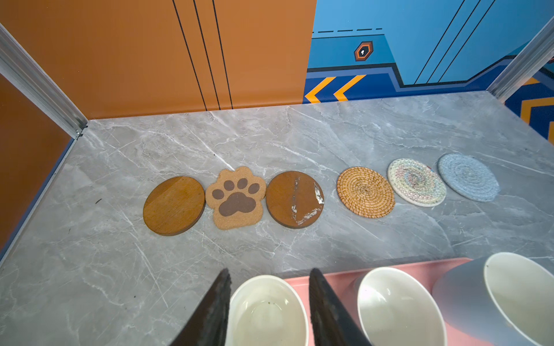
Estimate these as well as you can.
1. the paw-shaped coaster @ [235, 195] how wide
Somewhere near 11.2 centimeters.
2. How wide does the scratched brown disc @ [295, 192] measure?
Around 10.7 centimeters, I'd say.
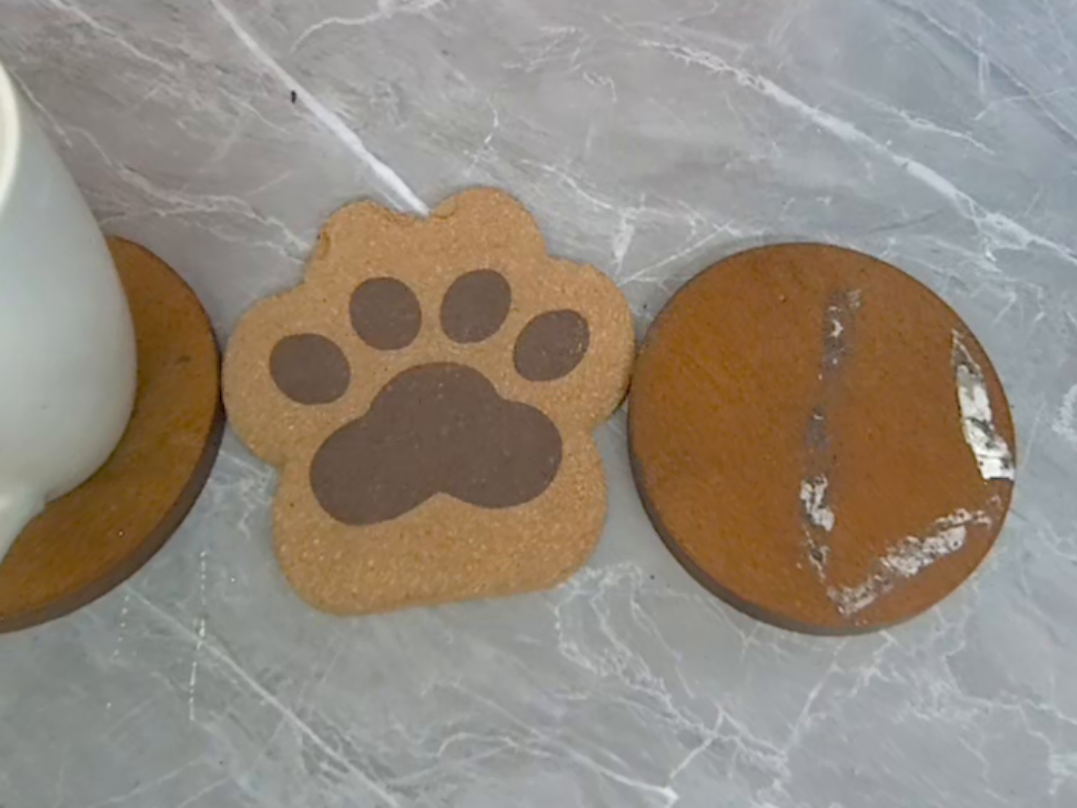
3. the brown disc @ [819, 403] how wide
Somewhere near 10.8 centimeters.
